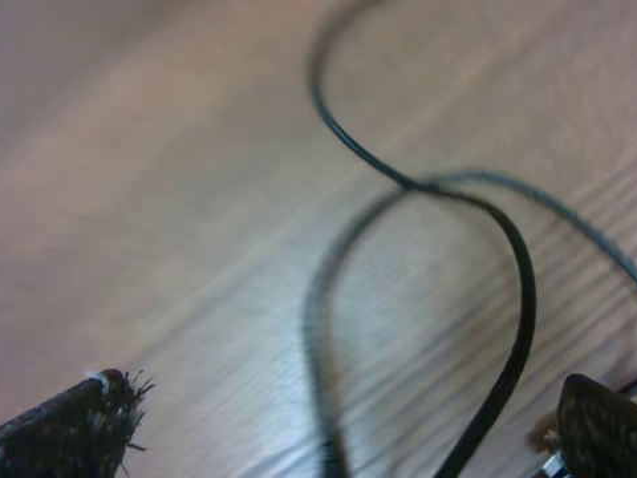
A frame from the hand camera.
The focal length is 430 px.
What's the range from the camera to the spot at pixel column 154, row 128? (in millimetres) about 259 millimetres
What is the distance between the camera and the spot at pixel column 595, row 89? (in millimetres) about 211 millimetres
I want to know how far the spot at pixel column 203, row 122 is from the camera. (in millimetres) about 254 millimetres
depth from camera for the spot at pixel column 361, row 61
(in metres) about 0.241 metres
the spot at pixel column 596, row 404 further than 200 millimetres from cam no
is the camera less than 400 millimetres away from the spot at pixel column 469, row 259 yes
